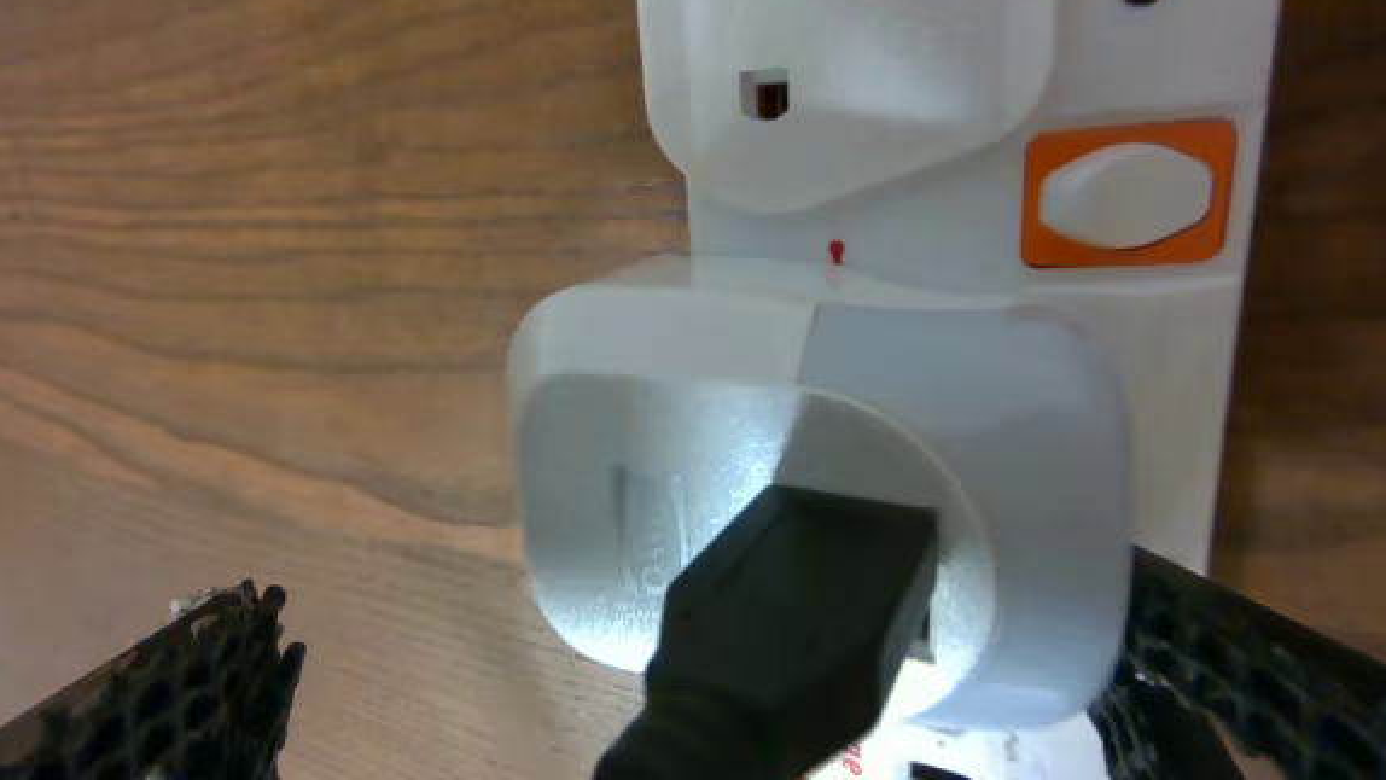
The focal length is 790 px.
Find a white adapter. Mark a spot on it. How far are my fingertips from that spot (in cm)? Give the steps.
Where the fingertips would meet: pixel (643, 629), depth ~ 9.5 cm
White adapter: pixel (959, 83), depth ~ 8.5 cm
Ahead = object depth - fingertip depth = 8.5 - 9.5 = -1.0 cm
Right of the fingertips ~ 3.5 cm
Down from the fingertips ~ -6.3 cm
Total distance = sqrt(ahead**2 + right**2 + down**2) = sqrt((-1.0)**2 + 3.5**2 + (-6.3)**2) = 7.3 cm
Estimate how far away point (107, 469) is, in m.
0.255
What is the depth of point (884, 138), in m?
0.091
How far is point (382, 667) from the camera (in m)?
0.217
